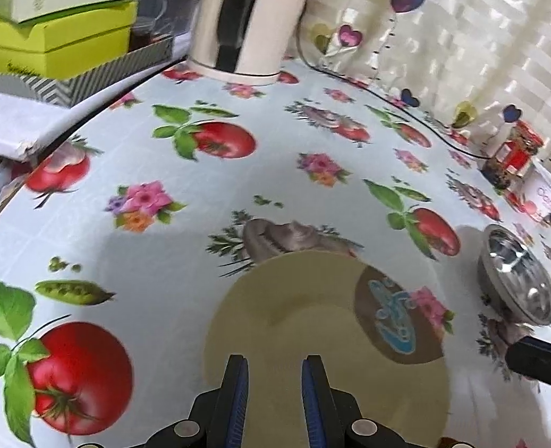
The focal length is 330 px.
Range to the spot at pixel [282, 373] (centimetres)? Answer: The depth is 15.8 cm.
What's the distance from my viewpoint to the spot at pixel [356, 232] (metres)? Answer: About 0.285 m from the camera.
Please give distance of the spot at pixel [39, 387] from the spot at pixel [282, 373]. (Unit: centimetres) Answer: It comes to 14.0 cm.
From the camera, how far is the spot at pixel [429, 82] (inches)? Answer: 22.1 in, roughly.
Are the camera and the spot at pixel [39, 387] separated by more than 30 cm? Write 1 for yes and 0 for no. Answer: 0
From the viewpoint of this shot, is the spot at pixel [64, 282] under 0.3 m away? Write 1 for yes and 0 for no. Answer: 1
